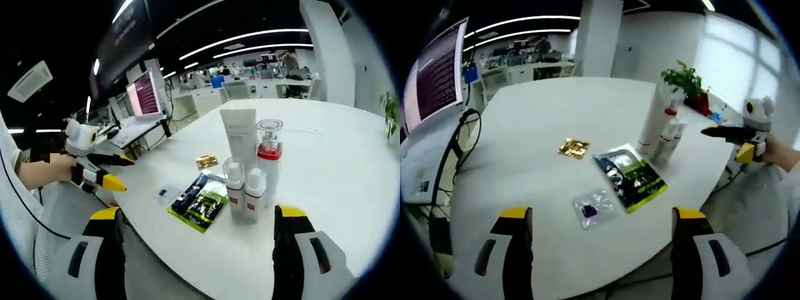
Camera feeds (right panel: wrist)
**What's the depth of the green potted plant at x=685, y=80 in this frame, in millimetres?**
about 765 millimetres

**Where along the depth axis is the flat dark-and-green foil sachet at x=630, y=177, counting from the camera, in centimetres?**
about 27.8 centimetres

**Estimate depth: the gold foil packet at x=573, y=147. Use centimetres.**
about 33.1 centimetres

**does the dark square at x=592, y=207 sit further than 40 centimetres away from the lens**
no

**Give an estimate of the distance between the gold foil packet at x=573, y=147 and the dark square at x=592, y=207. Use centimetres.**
about 16.5 centimetres

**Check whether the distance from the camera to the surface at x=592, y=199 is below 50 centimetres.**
yes

